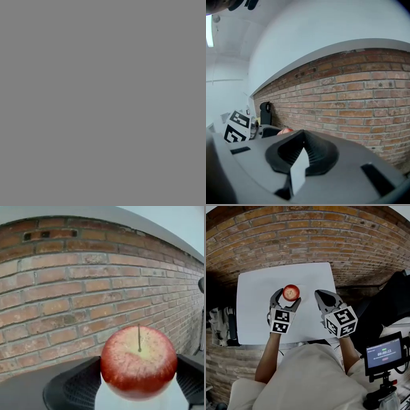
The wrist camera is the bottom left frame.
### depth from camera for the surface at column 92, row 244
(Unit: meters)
~0.386 meters

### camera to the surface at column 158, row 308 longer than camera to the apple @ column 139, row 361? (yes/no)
yes

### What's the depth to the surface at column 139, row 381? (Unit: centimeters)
~5.0 centimeters

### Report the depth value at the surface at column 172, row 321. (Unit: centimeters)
~58.2 centimeters

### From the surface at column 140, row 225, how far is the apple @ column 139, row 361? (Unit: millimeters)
~546 millimeters

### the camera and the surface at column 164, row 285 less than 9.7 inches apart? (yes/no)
no

